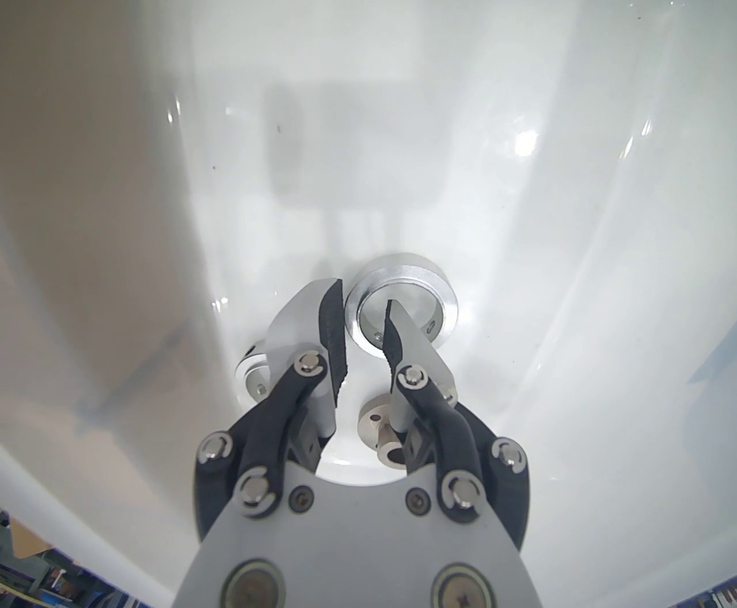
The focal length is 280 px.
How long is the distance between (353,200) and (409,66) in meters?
0.05

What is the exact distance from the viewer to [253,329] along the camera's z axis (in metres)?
0.15

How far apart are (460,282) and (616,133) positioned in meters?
0.08

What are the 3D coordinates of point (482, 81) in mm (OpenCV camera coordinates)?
(41, -75, 87)

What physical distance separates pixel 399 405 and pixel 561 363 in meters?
0.11

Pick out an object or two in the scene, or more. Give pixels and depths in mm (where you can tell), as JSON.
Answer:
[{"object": "ring", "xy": [415, 278]}, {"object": "tray", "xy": [577, 171], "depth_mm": 98}, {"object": "flanged hub", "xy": [376, 424], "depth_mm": 167}]

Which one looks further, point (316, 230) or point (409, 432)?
point (316, 230)

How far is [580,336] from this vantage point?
13.3 cm

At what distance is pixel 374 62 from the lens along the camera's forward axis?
86 mm

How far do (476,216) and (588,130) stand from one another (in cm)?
4.6

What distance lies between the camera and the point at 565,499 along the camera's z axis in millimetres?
212

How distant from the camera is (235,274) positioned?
131 mm

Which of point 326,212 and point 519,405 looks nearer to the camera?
point 326,212

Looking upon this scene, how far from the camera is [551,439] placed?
0.17m

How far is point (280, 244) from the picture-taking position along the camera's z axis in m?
0.12

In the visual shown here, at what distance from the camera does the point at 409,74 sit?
0.09 meters

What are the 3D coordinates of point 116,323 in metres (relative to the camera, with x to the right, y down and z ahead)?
(-0.085, 0.006, 0.093)

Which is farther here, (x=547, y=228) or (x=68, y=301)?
(x=547, y=228)
